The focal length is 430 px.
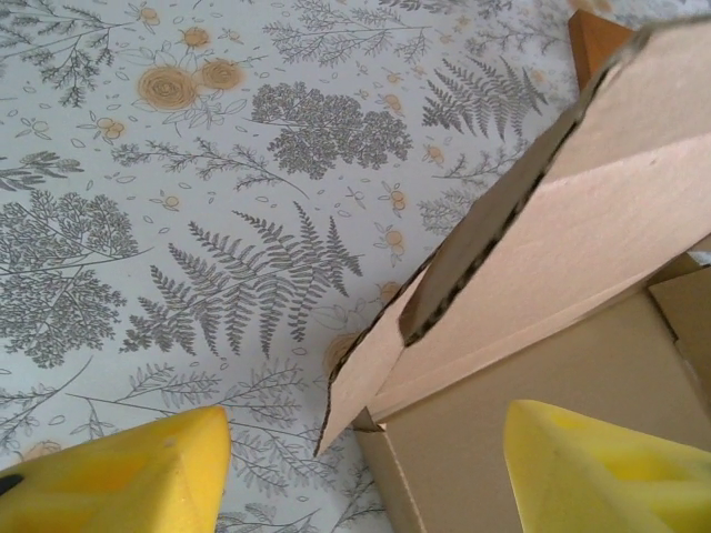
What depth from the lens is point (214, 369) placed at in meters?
0.256

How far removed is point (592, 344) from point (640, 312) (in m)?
0.059

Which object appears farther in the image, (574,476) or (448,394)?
(448,394)

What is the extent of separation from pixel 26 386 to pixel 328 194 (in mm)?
215

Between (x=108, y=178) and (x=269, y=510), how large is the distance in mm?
226

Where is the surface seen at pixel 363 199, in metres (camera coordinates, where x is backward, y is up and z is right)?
(-0.330, 0.052, 0.003)

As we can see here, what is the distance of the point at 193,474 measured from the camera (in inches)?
3.03

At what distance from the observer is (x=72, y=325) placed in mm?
241

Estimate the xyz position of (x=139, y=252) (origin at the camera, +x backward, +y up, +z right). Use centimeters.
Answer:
(-26.7, 0.9, -13.6)

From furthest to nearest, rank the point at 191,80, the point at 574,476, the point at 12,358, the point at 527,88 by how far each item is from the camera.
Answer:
the point at 527,88
the point at 191,80
the point at 12,358
the point at 574,476

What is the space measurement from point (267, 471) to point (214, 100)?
25.9cm

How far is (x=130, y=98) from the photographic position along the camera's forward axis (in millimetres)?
301

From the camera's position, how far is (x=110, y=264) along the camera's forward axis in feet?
0.849

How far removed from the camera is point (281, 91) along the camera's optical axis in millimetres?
343

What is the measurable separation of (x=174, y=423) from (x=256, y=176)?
250 millimetres

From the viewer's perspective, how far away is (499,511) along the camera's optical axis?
272mm

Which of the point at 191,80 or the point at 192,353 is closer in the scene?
the point at 192,353

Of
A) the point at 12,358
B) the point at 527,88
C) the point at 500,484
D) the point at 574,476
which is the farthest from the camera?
the point at 527,88

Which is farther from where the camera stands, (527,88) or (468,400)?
(527,88)

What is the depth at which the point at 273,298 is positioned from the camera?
0.926ft

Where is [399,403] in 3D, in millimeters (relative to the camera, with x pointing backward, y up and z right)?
(-268, -85, 25)

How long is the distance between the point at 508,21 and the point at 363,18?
17.7cm

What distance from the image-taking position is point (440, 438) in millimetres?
278
